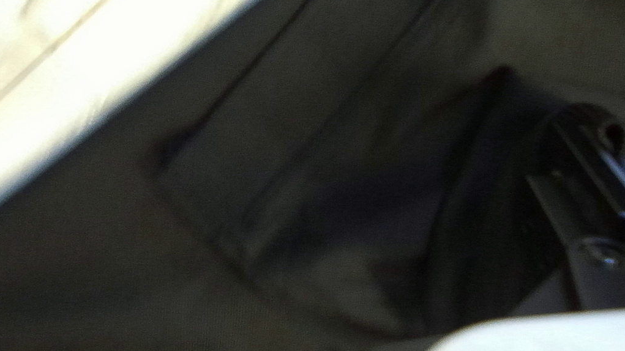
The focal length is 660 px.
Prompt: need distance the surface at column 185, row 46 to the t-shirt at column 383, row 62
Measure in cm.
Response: about 6.2cm

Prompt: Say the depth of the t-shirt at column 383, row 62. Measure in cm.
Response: about 20.0cm

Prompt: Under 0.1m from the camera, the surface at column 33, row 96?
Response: no

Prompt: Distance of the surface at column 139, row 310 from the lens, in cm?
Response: about 22.9cm

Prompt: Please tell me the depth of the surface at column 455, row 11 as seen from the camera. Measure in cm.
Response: about 18.9cm

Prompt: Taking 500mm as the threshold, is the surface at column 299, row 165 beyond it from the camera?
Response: no

